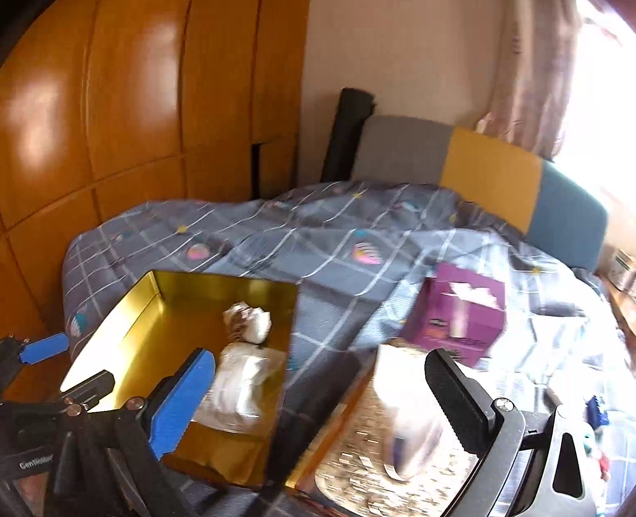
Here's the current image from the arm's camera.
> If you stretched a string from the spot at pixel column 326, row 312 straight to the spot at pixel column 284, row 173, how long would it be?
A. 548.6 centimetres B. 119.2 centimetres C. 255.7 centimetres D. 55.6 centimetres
B
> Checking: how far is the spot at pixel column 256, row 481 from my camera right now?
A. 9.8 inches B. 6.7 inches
B
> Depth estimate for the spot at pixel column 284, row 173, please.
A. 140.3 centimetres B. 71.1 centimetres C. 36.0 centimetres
A
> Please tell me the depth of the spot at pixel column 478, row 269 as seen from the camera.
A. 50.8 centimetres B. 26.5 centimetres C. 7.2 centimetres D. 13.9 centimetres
A
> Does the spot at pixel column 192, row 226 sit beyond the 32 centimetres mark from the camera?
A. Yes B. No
A
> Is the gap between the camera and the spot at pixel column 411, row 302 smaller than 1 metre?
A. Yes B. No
A
